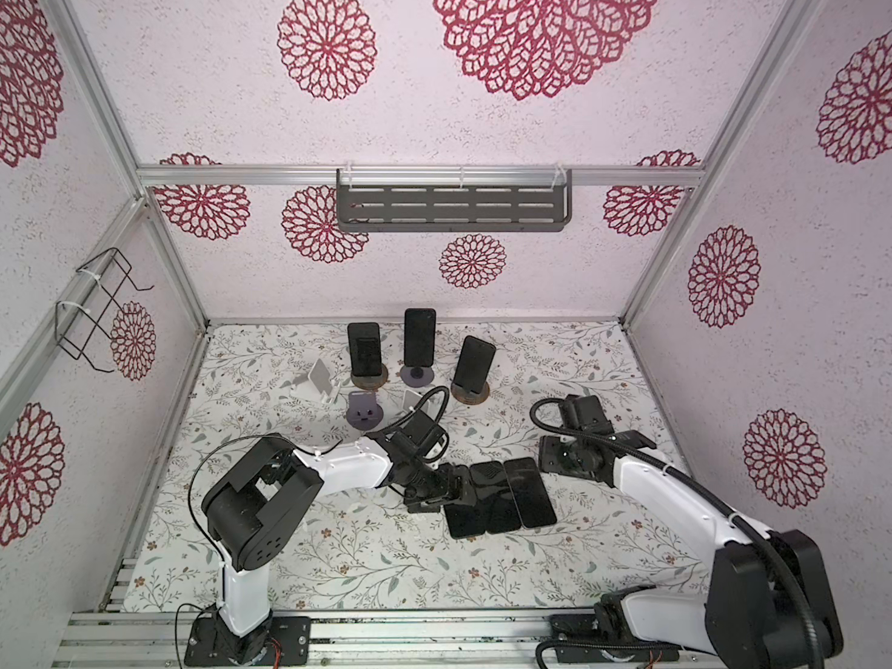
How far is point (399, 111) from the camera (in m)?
0.865
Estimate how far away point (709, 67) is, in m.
0.815
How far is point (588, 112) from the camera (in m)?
0.871
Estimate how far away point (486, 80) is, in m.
0.829
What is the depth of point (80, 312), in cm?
75.5
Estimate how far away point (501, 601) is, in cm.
79.9
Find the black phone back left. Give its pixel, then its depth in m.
(364, 339), 1.129 m
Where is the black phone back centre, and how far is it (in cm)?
(420, 324), 101.5 cm
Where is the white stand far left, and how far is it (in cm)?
(319, 376), 103.4 cm
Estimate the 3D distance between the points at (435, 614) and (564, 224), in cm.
79.8
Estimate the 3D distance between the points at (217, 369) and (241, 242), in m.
0.320
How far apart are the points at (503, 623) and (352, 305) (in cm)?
82.8
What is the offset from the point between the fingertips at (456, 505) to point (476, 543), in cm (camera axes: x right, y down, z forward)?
3.8, 6.9, -1.2
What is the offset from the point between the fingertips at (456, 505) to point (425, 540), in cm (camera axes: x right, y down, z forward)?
-6.0, 6.3, -1.5
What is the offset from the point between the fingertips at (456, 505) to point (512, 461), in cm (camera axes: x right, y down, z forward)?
13.4, -6.6, 9.4
